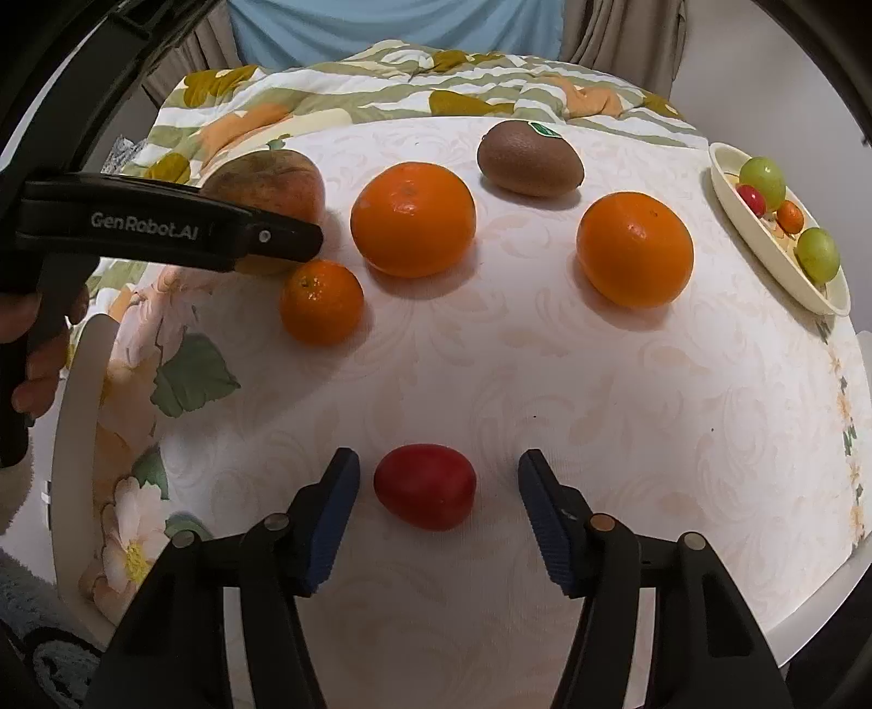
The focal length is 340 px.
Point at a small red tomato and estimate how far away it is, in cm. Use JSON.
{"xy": [425, 483], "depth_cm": 10.0}
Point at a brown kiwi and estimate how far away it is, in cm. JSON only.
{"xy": [531, 163], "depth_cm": 15.0}
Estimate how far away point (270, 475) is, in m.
0.126
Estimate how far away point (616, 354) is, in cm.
13.8
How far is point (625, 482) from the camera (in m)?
0.117
